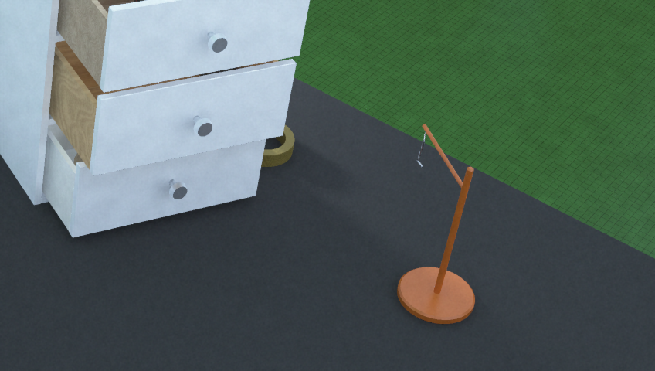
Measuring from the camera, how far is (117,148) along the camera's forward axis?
8.288 ft

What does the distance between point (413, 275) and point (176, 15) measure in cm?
57.2

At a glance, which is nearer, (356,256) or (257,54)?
(257,54)

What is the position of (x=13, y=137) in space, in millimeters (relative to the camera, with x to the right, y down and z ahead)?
(-478, -74, 2731)

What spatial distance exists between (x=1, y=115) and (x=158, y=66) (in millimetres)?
399

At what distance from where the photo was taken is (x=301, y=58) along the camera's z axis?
480.2 centimetres

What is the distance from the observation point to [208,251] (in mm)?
2696

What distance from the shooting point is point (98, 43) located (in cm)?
243.0

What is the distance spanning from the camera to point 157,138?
2.556m

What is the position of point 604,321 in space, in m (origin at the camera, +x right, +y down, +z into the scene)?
(0.421, 0.206, 2.724)

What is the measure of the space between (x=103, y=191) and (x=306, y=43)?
7.512 feet

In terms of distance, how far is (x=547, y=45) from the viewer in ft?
16.618

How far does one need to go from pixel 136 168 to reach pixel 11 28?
279mm

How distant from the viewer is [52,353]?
2.470m

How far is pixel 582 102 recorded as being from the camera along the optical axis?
4863mm

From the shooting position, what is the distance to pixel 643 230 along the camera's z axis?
4.452 metres

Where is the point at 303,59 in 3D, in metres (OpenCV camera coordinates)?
(-0.065, -0.336, 4.798)

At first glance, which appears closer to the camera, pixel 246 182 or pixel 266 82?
pixel 266 82

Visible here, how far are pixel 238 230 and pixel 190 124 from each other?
0.243 m

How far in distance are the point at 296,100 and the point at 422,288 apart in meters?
0.503

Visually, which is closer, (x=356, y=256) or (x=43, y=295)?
(x=43, y=295)
